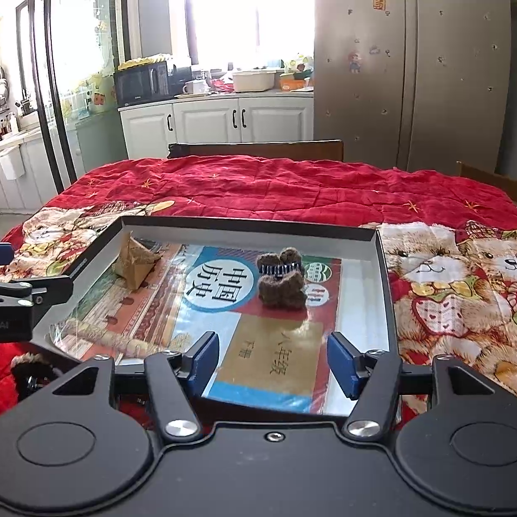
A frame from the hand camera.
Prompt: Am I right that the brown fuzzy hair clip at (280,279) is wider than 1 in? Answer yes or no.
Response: Yes

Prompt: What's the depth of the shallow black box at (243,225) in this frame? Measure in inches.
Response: Around 13.6 in.

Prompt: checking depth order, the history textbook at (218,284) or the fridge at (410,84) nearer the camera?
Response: The history textbook is in front.

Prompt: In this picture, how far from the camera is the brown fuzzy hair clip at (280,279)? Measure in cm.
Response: Its depth is about 27.0 cm.

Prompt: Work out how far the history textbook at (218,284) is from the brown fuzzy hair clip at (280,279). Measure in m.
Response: It comes to 0.073 m.

